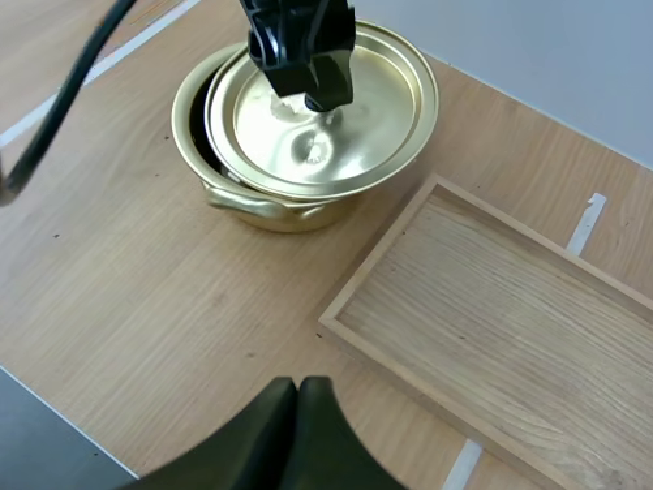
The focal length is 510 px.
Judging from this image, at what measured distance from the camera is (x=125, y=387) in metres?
0.342

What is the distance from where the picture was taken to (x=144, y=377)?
346 mm

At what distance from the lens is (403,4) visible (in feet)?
1.618

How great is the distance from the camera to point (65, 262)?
0.386 meters

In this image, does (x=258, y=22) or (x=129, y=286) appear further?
(x=129, y=286)

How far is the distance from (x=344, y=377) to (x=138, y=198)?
0.715ft

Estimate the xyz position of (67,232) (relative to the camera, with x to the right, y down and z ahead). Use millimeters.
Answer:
(-198, -9, 398)

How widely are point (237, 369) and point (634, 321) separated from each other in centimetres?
29.6

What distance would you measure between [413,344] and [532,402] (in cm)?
9.0

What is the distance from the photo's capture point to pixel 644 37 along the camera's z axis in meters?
0.378

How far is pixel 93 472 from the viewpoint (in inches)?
37.09

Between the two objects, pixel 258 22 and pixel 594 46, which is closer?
pixel 258 22

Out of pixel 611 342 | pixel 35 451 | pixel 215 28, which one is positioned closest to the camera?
pixel 611 342

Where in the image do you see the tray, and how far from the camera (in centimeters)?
[550, 332], 36.1 centimeters

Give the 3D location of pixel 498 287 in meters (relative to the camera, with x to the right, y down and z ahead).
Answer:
(0.131, 0.032, 0.379)

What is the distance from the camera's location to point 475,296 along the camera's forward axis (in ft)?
1.228

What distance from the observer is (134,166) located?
1.418ft

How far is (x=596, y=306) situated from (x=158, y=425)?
32.5cm
